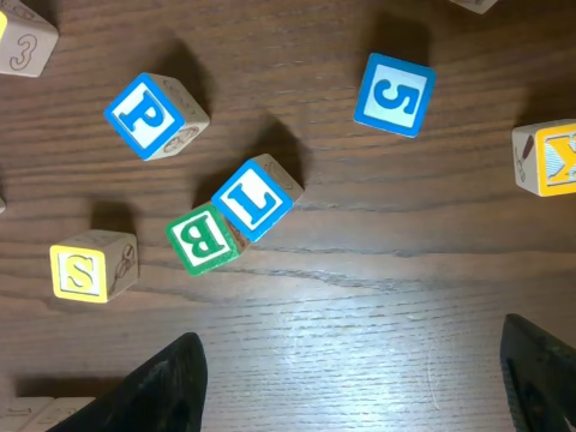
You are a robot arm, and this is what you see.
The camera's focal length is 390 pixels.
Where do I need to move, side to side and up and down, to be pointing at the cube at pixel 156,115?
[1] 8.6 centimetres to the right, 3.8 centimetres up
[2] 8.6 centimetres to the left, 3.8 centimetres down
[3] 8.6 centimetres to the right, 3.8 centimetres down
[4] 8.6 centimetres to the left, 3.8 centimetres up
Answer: 4
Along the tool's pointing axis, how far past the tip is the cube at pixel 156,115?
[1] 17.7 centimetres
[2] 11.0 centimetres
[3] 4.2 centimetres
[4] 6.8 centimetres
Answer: 2
